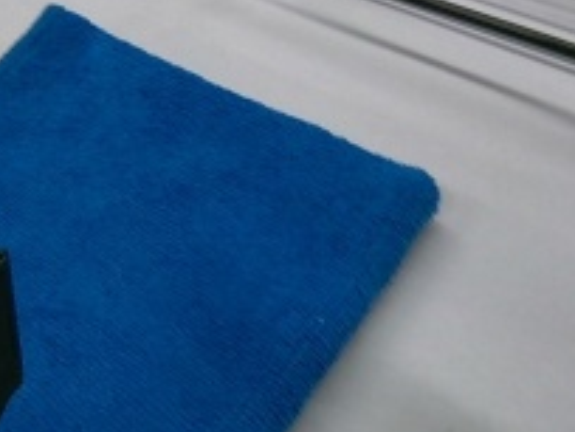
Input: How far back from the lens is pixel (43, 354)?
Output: About 14.7 cm
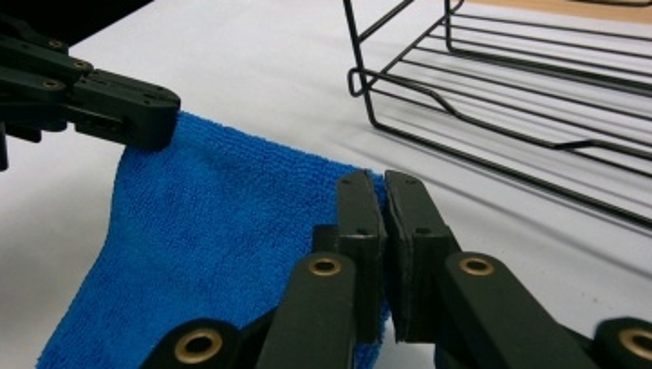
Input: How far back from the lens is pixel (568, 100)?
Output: About 24.8 cm
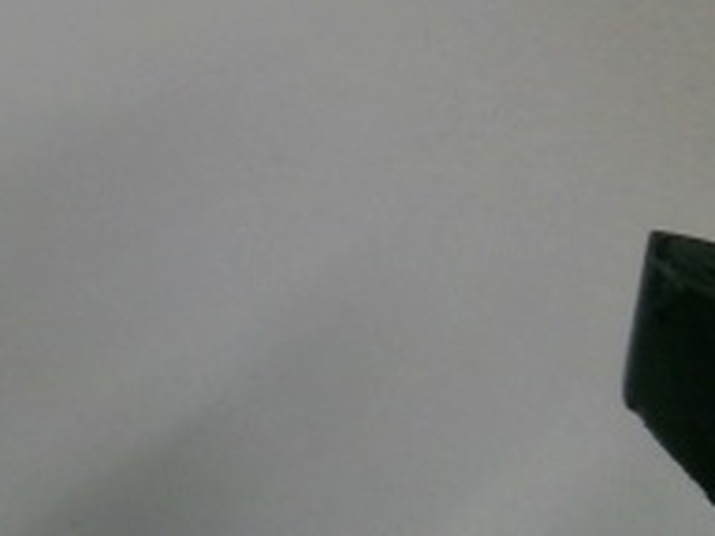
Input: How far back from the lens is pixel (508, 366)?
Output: About 17.7 cm
